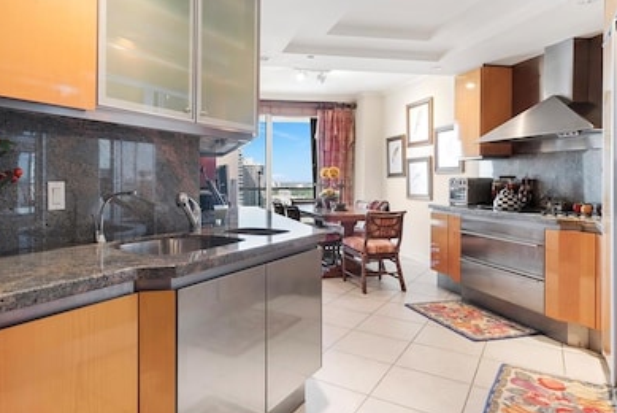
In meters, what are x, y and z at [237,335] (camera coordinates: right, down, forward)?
(-0.29, 0.50, 1.60)

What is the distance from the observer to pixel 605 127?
104 inches

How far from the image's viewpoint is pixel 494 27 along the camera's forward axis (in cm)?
355

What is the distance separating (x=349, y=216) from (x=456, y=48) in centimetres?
209

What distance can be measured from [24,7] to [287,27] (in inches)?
91.7

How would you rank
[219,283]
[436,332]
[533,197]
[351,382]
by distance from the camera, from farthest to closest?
[533,197] → [436,332] → [351,382] → [219,283]

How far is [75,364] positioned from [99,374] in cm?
9

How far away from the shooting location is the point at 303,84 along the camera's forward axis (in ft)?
19.9

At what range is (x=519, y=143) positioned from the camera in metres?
4.33

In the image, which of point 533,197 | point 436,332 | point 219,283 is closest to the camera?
point 219,283

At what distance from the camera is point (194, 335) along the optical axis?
138cm

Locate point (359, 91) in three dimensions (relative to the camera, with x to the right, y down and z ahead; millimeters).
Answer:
(772, -1878, 6618)

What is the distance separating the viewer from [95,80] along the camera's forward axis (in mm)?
1413

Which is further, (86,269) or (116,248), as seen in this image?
(116,248)

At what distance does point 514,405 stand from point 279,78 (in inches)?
183

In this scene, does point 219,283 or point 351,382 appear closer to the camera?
point 219,283

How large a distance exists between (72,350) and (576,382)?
2.84m

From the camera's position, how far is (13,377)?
0.95m

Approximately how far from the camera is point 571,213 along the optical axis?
12.1 feet

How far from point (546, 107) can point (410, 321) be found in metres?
2.18

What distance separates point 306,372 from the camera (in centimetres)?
214

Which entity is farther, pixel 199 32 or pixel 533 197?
pixel 533 197

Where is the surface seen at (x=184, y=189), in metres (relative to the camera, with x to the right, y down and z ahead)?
(-0.72, -0.10, 2.26)
